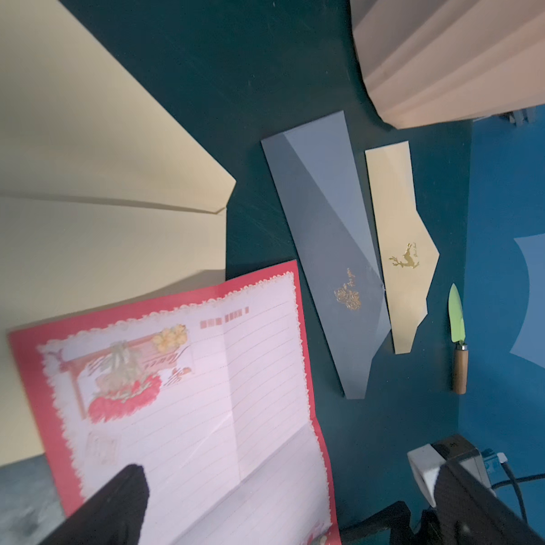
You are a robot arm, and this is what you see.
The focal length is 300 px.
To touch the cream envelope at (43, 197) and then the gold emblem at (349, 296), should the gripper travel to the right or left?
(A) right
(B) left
A
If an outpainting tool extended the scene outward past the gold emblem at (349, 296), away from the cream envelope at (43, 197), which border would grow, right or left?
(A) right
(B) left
A
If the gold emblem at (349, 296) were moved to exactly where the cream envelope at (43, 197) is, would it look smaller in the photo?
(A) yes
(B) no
B
